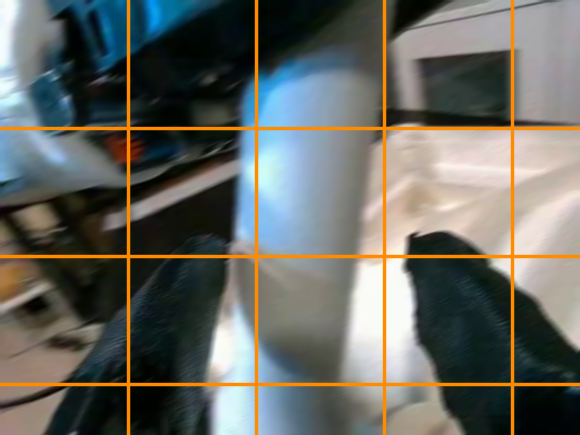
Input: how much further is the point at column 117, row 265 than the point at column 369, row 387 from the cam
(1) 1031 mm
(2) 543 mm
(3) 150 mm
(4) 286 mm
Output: 4
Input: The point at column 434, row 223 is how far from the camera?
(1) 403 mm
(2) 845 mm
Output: 1
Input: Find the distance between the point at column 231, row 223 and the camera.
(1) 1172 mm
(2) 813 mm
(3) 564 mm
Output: 3
